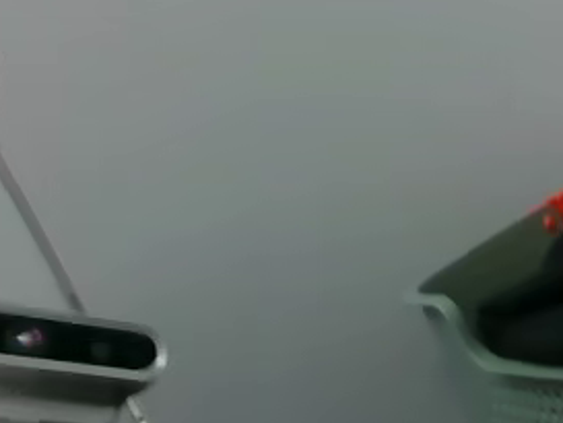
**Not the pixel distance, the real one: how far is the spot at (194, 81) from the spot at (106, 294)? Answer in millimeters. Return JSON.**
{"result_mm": 142}

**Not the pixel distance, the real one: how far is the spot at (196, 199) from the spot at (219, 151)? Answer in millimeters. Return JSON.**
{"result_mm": 33}

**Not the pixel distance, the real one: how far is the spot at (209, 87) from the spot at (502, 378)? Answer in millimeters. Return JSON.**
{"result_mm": 283}

